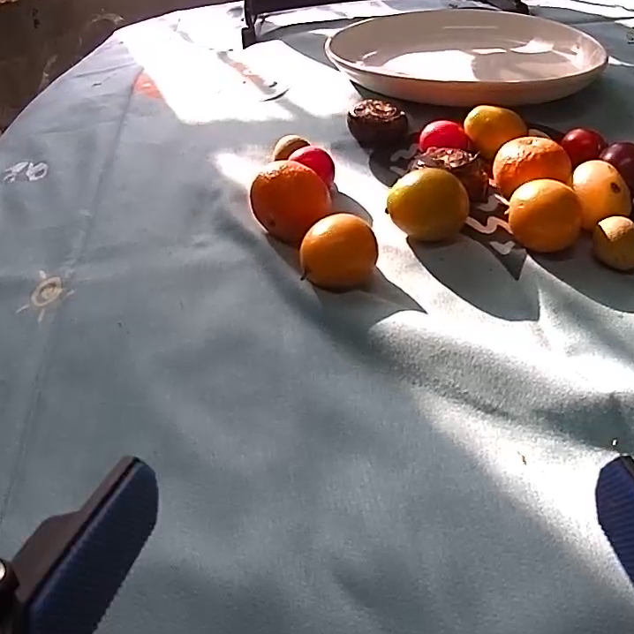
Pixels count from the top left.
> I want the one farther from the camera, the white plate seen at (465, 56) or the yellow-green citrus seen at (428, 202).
the white plate
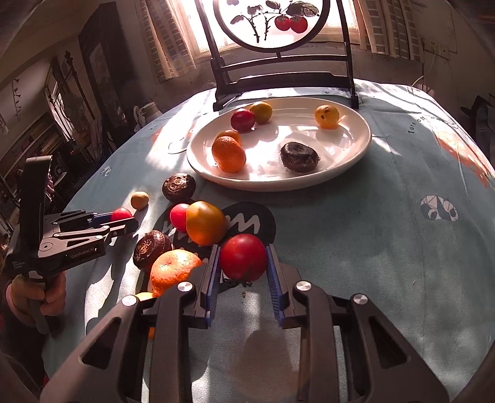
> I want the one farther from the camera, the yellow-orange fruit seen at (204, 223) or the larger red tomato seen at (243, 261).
the yellow-orange fruit
